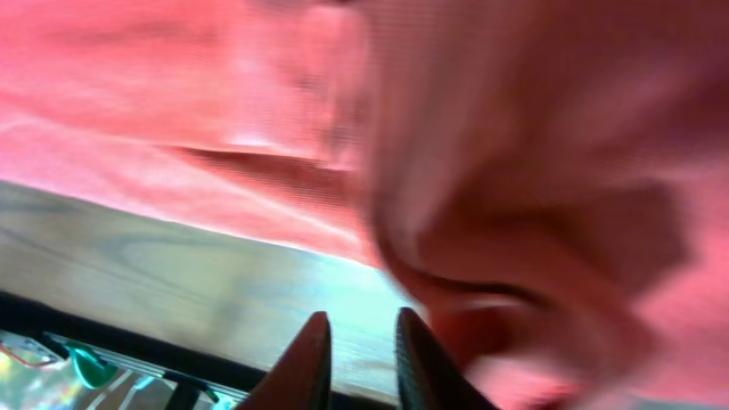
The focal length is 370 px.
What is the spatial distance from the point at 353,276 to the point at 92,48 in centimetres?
12.8

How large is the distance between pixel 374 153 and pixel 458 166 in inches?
0.90

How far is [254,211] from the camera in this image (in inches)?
5.60

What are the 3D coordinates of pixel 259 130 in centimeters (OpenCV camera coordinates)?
(-2.7, -1.9, 9.7)

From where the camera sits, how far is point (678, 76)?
2.88 inches

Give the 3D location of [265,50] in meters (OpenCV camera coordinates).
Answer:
(-0.021, -0.034, 0.082)

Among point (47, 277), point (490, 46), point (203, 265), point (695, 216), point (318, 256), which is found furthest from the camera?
point (47, 277)

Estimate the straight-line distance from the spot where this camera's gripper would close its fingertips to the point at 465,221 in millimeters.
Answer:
47

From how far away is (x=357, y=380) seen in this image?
289 millimetres

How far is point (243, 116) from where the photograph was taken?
9.6 centimetres

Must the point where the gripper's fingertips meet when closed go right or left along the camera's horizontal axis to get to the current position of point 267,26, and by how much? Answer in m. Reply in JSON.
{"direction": "left", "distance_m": 0.020}

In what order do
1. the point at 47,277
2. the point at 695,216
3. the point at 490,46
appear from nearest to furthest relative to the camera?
1. the point at 490,46
2. the point at 695,216
3. the point at 47,277

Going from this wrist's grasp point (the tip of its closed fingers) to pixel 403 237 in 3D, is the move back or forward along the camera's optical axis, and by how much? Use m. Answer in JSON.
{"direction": "forward", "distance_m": 0.025}

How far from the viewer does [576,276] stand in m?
0.117

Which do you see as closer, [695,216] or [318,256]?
[695,216]

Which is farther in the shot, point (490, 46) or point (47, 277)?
point (47, 277)

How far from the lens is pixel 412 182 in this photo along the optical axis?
0.105m

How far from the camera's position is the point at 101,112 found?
4.24 inches

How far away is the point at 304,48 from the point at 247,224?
0.295 feet

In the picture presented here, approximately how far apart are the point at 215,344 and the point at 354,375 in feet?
0.407

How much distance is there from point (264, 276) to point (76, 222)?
0.375 ft

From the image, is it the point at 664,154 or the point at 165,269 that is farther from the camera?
the point at 165,269

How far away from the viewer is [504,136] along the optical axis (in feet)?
0.298

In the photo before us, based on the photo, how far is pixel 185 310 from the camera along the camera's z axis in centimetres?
27.0

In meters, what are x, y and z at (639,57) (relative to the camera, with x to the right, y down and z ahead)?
(0.055, -0.029, 0.072)

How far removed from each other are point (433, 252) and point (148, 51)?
0.322 feet

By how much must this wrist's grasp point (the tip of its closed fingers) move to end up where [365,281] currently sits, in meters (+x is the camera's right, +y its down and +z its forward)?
(0.002, 0.003, 0.082)
